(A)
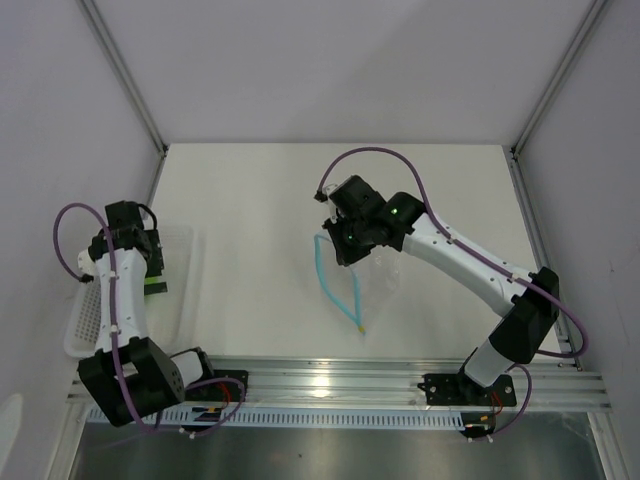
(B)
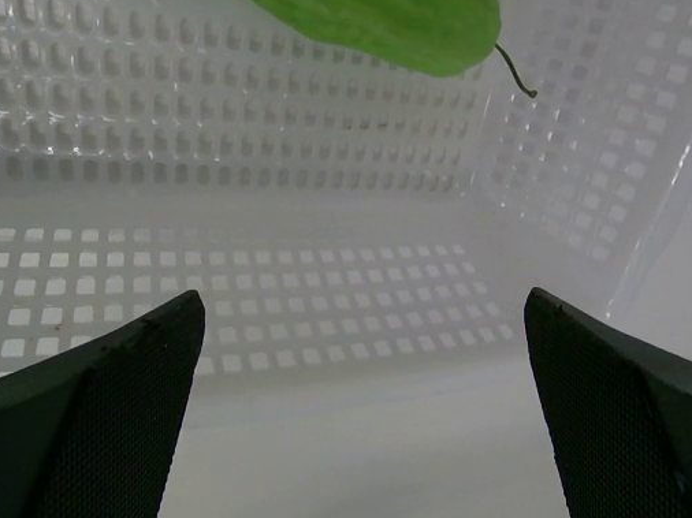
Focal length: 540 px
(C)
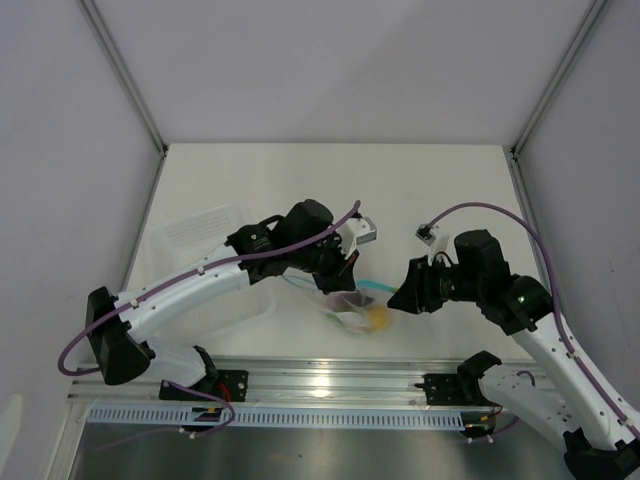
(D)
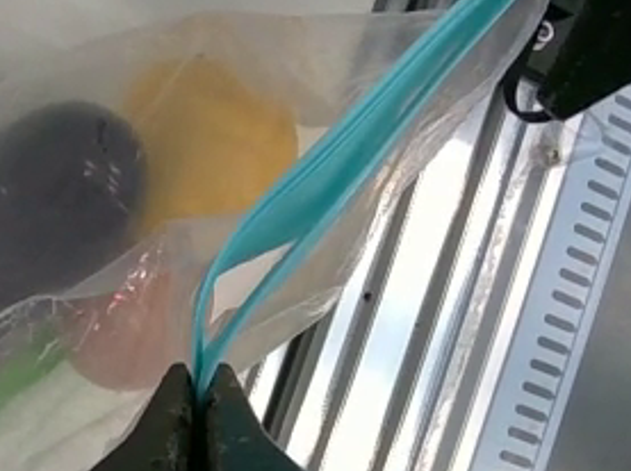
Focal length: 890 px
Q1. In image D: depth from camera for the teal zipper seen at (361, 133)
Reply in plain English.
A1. The z-distance from the camera to the teal zipper seen at (361, 133) is 5.9 inches.

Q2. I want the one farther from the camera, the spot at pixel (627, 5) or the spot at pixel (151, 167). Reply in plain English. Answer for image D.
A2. Comparing the spot at pixel (627, 5) with the spot at pixel (151, 167), the object at greater depth is the spot at pixel (151, 167).

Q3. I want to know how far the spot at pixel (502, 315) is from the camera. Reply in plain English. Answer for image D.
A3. Judging by eye, the spot at pixel (502, 315) is 16.5 inches from the camera.

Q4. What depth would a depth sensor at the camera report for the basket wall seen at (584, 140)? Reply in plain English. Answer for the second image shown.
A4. Measured from the camera, the basket wall seen at (584, 140) is 9.4 inches away.

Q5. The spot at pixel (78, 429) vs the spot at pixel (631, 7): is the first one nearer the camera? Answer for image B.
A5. Yes

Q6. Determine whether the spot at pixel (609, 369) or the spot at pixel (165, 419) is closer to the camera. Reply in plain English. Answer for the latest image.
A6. Measured from the camera, the closer of the spot at pixel (609, 369) and the spot at pixel (165, 419) is the spot at pixel (165, 419).

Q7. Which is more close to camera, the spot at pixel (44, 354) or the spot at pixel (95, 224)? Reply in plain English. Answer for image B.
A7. Depth-wise, of the spot at pixel (44, 354) and the spot at pixel (95, 224), the nearer is the spot at pixel (44, 354).

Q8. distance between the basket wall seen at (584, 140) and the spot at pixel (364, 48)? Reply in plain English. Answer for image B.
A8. The Euclidean distance from the basket wall seen at (584, 140) to the spot at pixel (364, 48) measures 4.4 inches.

